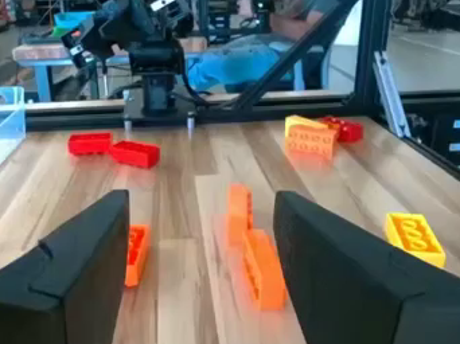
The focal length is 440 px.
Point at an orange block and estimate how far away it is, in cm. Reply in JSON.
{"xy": [264, 272], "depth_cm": 34.0}
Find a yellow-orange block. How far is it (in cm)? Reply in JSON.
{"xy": [410, 234], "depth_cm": 38.7}
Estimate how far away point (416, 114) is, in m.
0.76
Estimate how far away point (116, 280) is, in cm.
8.5
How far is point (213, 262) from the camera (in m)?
0.40
